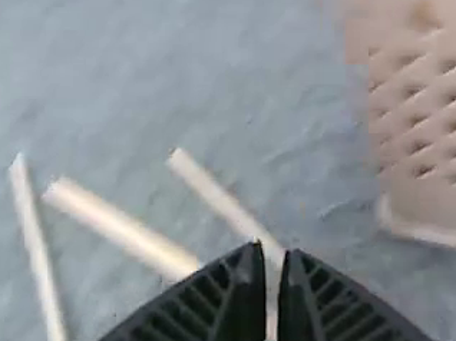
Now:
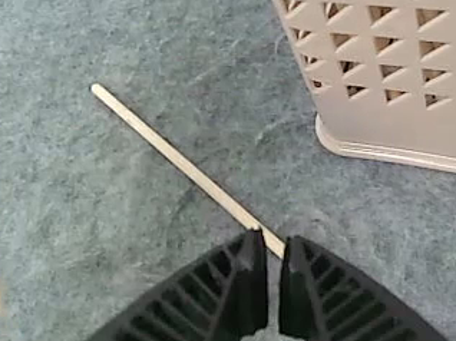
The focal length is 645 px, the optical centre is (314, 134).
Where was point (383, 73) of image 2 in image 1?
[451, 155]
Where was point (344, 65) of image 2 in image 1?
[415, 145]
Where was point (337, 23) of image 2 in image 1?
[413, 104]
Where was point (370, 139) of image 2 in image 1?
[433, 221]
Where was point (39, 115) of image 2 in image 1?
[122, 177]
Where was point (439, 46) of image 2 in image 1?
out of view
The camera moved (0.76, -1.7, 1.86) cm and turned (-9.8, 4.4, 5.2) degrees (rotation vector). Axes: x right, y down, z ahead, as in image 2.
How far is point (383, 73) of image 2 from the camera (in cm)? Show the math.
Match in image 1: (451, 155)
Lens distortion: small
With the camera's turn undone = (451, 155) rotated by (9.8, -4.4, -5.2) degrees = (397, 34)
Disparity in y = 34 - 73 = -39 px
Pixels from centre = 34 - 134 = -100 px
Depth = (focal length × move down - pixels from centre × move ahead) / disparity = (645 × (-1.7) - (-100) × 1.86) / (-39) = (-1096.5 - (-186)) / (-39) = -910.5 / (-39) = 23.3 cm
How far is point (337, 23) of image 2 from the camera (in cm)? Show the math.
Match in image 1: (413, 104)
Lens distortion: small
With the camera's turn undone = (413, 104) rotated by (9.8, -4.4, -5.2) degrees = (356, -15)
Disparity in y = -15 - 23 = -38 px
Pixels from centre = -15 - 134 = -149 px
Depth = (focal length × move down - pixels from centre × move ahead) / disparity = (645 × (-1.7) - (-149) × 1.86) / (-38) = (-1096.5 - (-277.14)) / (-38) = -819.36 / (-38) = 21.6 cm
